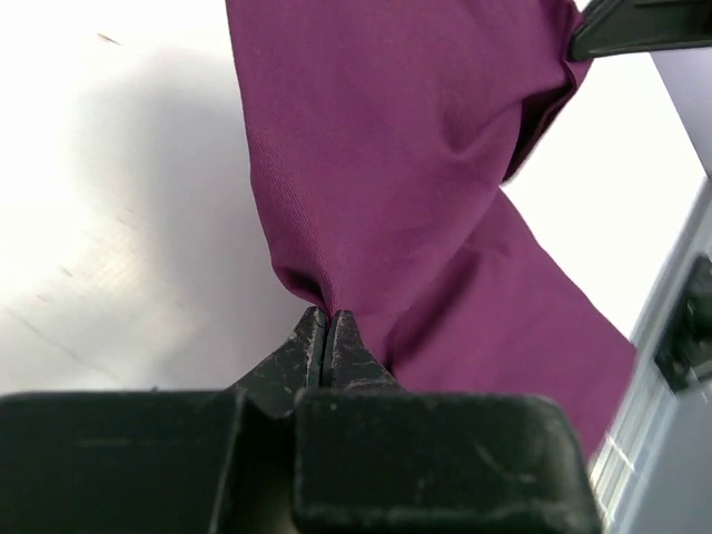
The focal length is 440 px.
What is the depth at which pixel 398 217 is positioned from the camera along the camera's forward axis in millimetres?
207

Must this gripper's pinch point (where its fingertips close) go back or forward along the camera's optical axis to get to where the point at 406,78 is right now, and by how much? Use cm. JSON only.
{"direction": "forward", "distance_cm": 5.5}

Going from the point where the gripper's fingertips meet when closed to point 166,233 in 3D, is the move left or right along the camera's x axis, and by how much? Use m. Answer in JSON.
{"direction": "left", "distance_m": 0.105}

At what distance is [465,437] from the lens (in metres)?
0.03

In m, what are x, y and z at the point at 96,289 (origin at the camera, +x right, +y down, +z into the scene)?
(-0.141, 0.010, 0.244)

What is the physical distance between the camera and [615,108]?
0.54 m

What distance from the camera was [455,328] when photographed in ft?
1.09

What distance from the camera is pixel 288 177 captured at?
0.14 metres

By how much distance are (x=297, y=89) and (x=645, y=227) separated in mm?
563

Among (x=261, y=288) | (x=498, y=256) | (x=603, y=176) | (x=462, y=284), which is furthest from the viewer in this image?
(x=603, y=176)

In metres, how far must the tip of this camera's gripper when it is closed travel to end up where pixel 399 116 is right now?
0.11

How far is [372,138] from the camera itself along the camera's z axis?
19.2 cm

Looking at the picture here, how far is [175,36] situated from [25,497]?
30.8 cm

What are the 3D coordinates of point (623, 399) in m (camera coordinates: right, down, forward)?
(0.321, 0.150, 0.503)

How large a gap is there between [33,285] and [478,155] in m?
0.25

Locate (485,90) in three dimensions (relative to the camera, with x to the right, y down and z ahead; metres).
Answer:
(0.072, -0.095, 0.227)

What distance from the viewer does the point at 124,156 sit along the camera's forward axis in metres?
0.26

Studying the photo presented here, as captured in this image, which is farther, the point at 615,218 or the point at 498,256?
the point at 615,218

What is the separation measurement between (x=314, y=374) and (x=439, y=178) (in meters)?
0.16

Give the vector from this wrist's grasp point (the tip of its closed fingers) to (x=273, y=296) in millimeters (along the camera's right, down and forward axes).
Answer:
(-45, 0, 146)

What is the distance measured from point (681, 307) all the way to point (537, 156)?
0.33 m

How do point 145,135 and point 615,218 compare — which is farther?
point 615,218

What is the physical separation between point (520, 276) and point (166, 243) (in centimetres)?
29.8

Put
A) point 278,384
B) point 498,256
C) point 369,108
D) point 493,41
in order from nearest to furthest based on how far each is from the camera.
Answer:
point 278,384 → point 369,108 → point 493,41 → point 498,256

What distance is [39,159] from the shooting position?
0.23 m

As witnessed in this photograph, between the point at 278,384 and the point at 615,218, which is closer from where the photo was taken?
the point at 278,384

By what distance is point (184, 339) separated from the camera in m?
0.27
